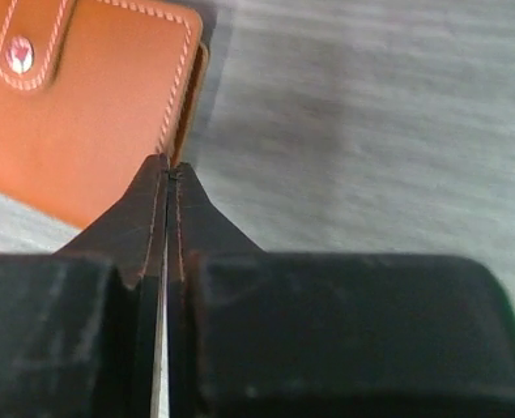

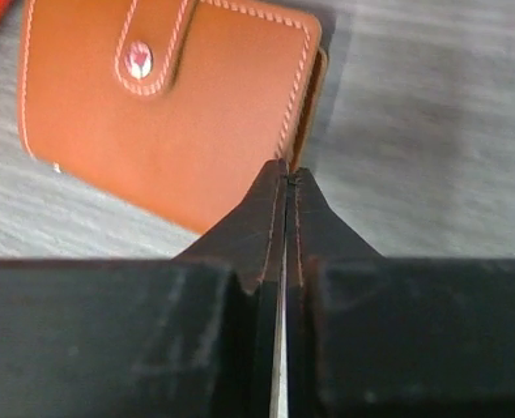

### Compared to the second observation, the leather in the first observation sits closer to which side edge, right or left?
Left

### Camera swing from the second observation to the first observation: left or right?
Right

